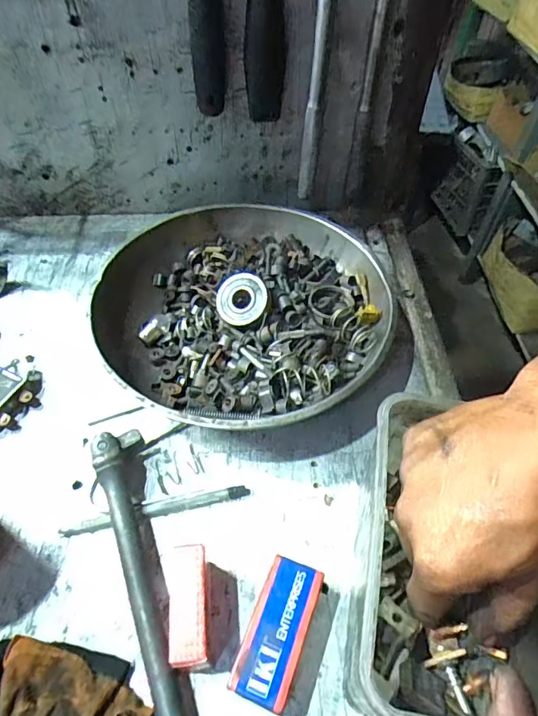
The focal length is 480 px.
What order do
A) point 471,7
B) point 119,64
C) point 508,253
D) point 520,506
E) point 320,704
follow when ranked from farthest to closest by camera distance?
point 471,7, point 508,253, point 119,64, point 320,704, point 520,506

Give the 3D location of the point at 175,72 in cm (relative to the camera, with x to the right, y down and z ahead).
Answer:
(-8.4, -25.6, 43.4)

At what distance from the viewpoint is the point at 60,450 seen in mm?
380

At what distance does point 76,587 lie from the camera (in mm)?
319

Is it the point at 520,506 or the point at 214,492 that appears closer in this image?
the point at 520,506

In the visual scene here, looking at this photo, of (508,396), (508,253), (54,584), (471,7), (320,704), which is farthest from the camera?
(471,7)

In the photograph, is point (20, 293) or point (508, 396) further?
point (20, 293)

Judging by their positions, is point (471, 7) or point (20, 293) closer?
point (20, 293)

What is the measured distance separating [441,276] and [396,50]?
1743 mm

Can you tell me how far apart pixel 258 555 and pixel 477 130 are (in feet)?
5.998

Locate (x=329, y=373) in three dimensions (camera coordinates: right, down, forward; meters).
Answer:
(0.048, 0.012, 0.383)

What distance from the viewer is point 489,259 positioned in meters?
1.457

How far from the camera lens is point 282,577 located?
0.290 meters

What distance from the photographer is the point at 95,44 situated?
415 mm

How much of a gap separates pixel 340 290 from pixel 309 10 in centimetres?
23.6

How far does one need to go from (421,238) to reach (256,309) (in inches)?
70.85

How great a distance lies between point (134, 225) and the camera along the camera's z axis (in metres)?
0.548

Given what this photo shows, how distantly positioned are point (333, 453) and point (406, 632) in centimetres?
13.4

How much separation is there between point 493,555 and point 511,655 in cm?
11.5

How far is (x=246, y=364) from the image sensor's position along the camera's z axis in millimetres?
394

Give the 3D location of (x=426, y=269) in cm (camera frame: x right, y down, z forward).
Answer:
(67.8, -38.2, 207.6)

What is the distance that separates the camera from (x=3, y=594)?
1.035 feet

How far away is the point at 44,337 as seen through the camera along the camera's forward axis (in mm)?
446
